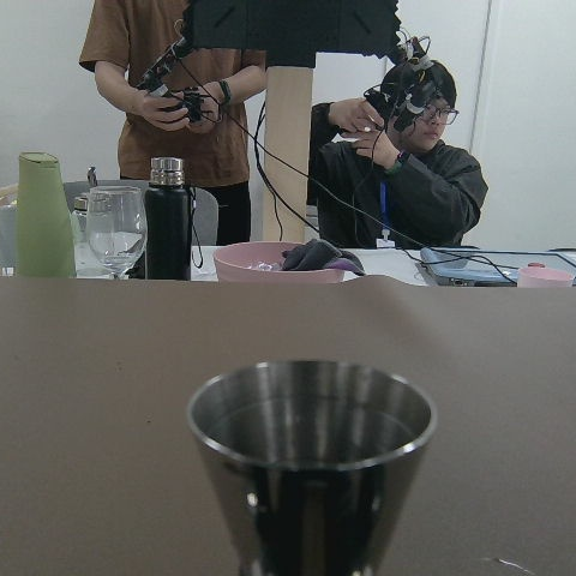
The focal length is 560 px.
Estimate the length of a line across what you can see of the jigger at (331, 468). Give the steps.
Real size ≈ 4.5 cm
Edges: (207, 468), (415, 468)
Apparent size = 415 - 207 = 208 px
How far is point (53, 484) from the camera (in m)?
0.277
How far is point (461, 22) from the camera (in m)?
2.372
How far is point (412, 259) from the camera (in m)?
1.238
